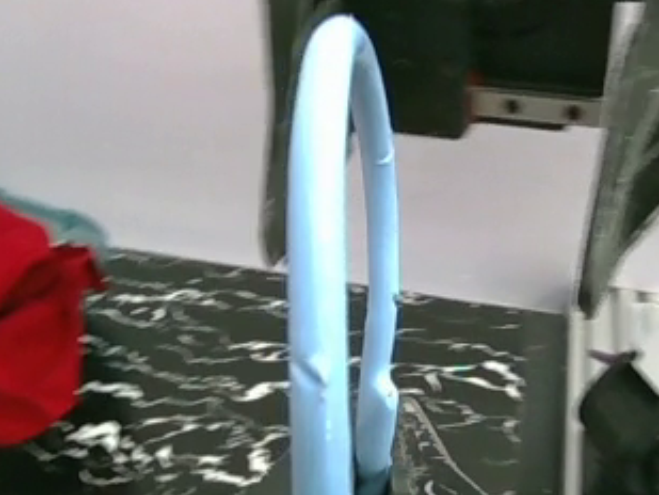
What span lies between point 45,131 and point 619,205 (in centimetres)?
83.6

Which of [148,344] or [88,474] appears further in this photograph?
[148,344]

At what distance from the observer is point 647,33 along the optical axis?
20.5 centimetres

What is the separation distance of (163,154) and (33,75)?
154 millimetres

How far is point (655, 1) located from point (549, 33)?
0.185 feet

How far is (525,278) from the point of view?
0.896 meters

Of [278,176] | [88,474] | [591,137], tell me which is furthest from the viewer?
[591,137]

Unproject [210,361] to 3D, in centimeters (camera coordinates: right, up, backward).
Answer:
(-11.0, -10.7, -78.1)

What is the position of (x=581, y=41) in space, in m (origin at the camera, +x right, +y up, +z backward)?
(0.079, 0.064, -0.258)

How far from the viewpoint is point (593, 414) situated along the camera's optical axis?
56.5 centimetres

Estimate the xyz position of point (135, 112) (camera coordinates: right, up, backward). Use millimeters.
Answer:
(-201, 140, -895)

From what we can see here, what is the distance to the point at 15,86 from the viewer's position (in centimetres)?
91.6

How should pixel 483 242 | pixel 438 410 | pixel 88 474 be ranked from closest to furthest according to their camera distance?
pixel 88 474 → pixel 438 410 → pixel 483 242

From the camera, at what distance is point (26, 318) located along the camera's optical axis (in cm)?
65.4

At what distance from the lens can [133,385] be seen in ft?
2.471

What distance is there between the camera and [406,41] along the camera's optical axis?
266 mm

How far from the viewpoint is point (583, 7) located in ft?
0.826

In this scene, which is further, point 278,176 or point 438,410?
point 438,410

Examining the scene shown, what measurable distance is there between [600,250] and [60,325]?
21.19 inches

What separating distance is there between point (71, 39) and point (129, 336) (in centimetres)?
30.7

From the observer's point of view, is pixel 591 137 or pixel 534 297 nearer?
pixel 591 137

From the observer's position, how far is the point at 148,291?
0.868 metres

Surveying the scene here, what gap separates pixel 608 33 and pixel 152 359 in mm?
608
